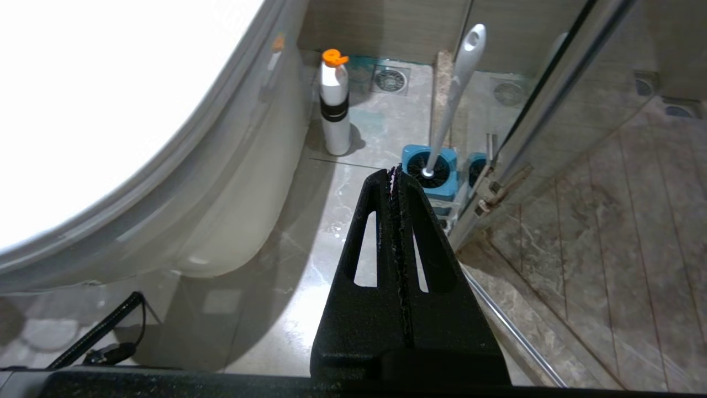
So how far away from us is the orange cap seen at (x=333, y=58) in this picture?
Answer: It's 61.0 cm away.
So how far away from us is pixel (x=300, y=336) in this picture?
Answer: It's 66.3 cm away.
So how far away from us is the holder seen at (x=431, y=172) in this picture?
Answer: It's 62.8 cm away.
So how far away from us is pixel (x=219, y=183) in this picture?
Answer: It's 44.7 cm away.
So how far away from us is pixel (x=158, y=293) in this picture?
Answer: It's 69.9 cm away.
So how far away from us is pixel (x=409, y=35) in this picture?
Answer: It's 89.9 cm away.
